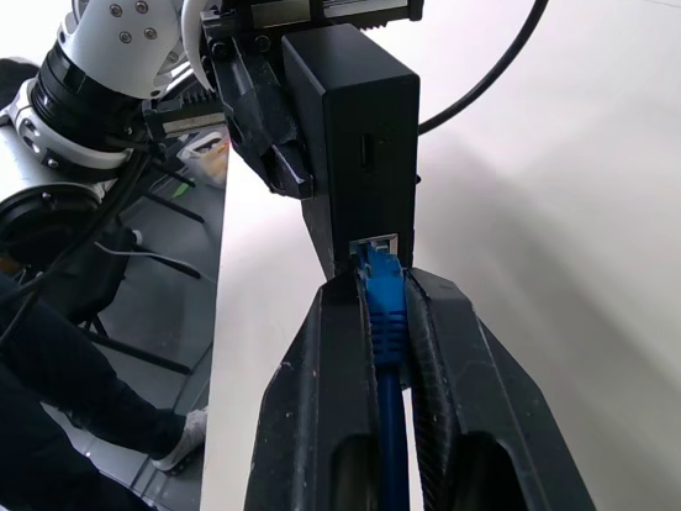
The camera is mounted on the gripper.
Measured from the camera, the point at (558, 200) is 10.2 in away.
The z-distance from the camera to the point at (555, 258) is 9.3 in.
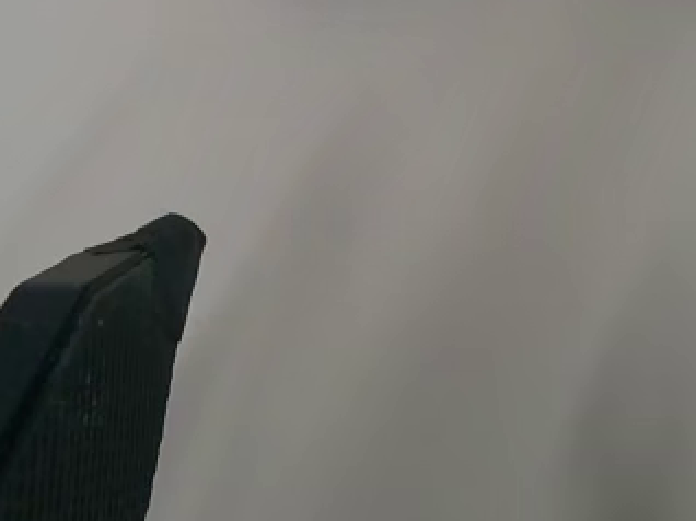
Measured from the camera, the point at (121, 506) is 3.3 in away.
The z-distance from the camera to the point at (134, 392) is 3.4 in.
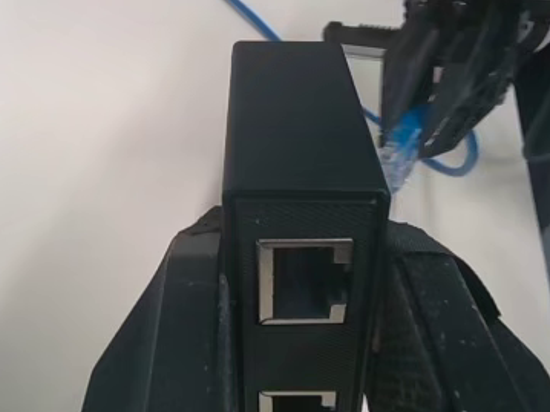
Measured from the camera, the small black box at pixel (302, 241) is 3.0 in away.
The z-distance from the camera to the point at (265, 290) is 3.2 in.
